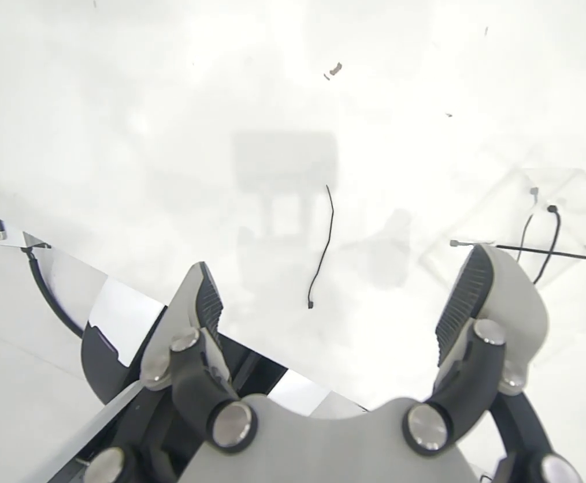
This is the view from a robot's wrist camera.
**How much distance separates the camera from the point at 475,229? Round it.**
Around 7 inches.

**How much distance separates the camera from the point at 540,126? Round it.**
Around 6 inches.

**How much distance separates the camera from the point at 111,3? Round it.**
Around 7 inches.

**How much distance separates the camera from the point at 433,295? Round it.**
Around 7 inches.

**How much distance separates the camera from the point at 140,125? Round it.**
Around 7 inches.

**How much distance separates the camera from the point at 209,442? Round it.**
Around 2 inches.

